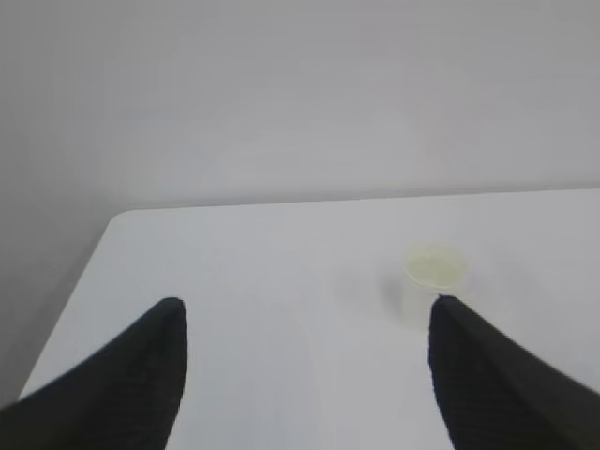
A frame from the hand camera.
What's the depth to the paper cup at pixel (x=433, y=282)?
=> approximately 49.6 cm
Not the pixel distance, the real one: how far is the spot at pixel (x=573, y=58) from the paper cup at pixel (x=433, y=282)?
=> approximately 36.9 cm
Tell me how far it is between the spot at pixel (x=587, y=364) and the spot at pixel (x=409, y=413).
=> approximately 20.3 cm
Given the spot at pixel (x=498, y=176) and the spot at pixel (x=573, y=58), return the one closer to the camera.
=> the spot at pixel (x=573, y=58)
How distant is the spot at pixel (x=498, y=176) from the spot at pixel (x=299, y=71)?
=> approximately 36.4 cm
